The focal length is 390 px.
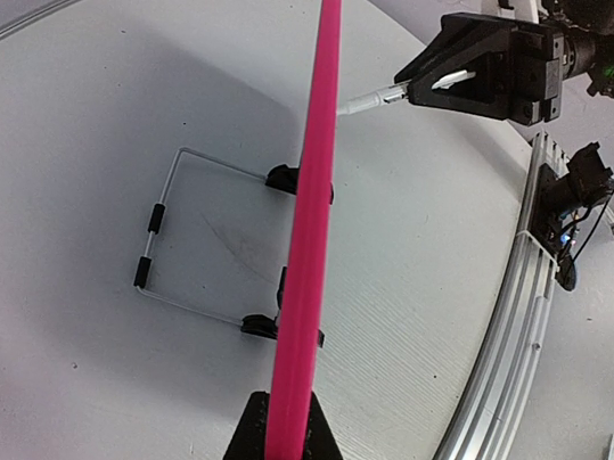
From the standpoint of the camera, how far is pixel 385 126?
523mm

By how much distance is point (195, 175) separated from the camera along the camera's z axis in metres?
0.378

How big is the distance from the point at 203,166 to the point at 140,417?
0.248 m

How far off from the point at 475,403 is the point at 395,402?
0.109 m

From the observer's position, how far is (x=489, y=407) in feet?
1.288

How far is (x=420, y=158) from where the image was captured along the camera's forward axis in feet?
1.723

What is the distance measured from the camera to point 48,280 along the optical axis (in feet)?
0.921

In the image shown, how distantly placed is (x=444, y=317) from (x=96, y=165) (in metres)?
0.414

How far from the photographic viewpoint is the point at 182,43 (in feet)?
1.459

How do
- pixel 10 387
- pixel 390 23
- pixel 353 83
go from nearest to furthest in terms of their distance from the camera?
pixel 10 387 < pixel 353 83 < pixel 390 23

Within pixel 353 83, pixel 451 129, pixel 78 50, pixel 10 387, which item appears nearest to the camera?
pixel 10 387

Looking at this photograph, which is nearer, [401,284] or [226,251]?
[226,251]

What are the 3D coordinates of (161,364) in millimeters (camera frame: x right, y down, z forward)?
(-120, 114, 295)

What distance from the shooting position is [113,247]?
0.317 metres

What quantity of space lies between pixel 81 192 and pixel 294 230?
13.00 inches

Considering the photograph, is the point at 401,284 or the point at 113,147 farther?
the point at 401,284

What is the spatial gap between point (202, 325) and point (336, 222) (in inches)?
7.19

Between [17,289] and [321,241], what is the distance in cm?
32.1

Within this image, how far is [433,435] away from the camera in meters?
0.363

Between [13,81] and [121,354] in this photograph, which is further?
[13,81]

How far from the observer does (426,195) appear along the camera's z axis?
1.636ft

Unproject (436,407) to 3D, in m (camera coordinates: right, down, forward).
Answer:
(0.142, 0.194, 0.379)

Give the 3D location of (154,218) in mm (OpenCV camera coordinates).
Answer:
(-139, -10, 334)
